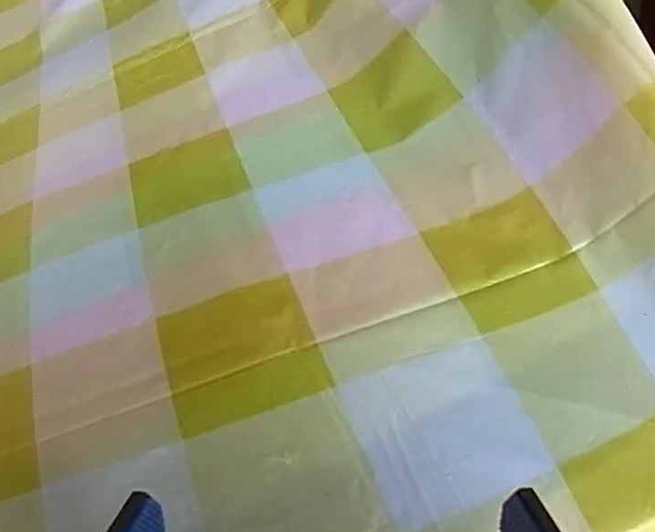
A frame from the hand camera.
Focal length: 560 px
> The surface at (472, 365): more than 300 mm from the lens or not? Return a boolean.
False
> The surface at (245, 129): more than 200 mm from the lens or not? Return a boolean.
True
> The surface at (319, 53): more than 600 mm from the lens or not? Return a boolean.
False
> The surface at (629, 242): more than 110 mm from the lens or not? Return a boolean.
True
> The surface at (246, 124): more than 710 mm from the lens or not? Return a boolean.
False
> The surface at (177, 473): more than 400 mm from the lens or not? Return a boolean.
False
